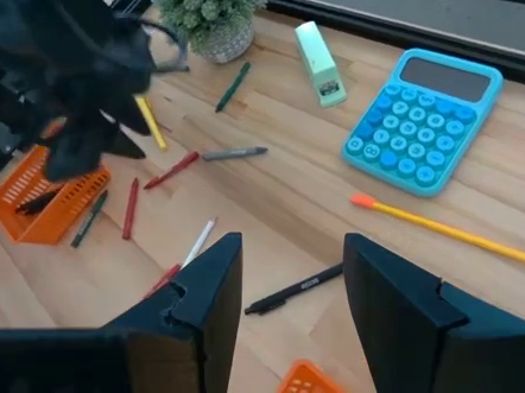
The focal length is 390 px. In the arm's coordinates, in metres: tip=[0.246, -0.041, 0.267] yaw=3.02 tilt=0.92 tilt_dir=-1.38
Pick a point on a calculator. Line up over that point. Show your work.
Calculator: at (424, 120)
Going straight down, the gripper lands at: (391, 346)
Offset right in the picture ≈ 0.068 m
Offset up in the picture ≈ 0.213 m
Picture right, in the arm's axes = (cos(yaw), sin(yaw)) = (cos(3.02), sin(3.02)) = (-0.993, 0.121)
Picture up, in the arm's axes = (-sin(yaw), cos(yaw)) = (-0.121, -0.993)
Move = offset right * picture right + offset up * picture up = 0.068 * (-0.993, 0.121) + 0.213 * (-0.121, -0.993) = (-0.093, -0.203) m
New position = tip + move = (0.246, -0.041) + (-0.093, -0.203) = (0.153, -0.244) m
Distance to move = sqrt((-0.093)^2 + (-0.203)^2) = 0.223 m
Lined up before the move (within 0.02 m)? 0.223 >= 0.02, so no
